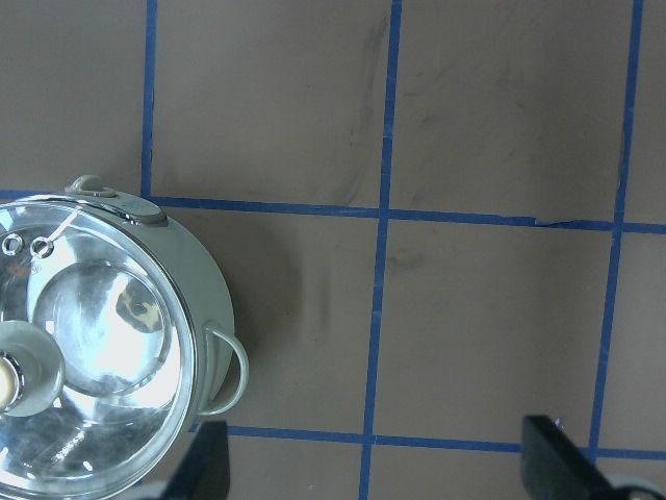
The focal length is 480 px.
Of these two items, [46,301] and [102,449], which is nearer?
[102,449]

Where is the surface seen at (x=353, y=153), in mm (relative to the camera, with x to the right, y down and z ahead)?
(14, -93, 481)

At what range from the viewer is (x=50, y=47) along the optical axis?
0.48m

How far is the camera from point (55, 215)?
366 millimetres

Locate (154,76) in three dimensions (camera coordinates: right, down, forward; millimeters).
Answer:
(-184, -169, 477)

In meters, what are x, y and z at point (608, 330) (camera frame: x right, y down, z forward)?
(0.276, 0.086, 0.492)

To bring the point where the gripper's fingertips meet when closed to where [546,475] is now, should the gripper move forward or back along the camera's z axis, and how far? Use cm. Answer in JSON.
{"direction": "back", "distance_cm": 3.3}

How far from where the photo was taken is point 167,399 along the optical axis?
39.2cm

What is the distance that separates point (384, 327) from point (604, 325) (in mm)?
225

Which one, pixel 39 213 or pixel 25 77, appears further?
pixel 25 77

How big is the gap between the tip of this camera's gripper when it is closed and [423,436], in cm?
38.1

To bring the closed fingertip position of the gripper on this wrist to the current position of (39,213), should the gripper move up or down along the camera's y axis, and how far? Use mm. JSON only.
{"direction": "up", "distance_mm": 86}

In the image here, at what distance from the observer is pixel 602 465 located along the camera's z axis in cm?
50.5

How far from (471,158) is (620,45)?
18.0cm

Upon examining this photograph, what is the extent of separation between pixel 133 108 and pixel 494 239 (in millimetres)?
385

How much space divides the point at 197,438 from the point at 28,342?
0.876ft

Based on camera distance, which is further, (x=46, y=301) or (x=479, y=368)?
(x=479, y=368)

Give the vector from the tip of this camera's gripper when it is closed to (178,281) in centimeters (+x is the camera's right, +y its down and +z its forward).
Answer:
(-13.3, -3.3, 20.7)

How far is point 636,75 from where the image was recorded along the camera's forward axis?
468 mm

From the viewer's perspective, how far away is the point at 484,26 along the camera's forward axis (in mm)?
467

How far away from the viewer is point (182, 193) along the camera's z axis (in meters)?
0.49

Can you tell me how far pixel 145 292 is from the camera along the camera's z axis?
42.6 cm

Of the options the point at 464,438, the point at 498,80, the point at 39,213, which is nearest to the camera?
the point at 39,213

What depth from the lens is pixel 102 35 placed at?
474 millimetres

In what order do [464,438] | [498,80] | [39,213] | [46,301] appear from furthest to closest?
[464,438] → [498,80] → [46,301] → [39,213]

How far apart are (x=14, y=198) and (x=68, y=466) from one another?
27.6cm

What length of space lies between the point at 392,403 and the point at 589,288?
9.18 inches
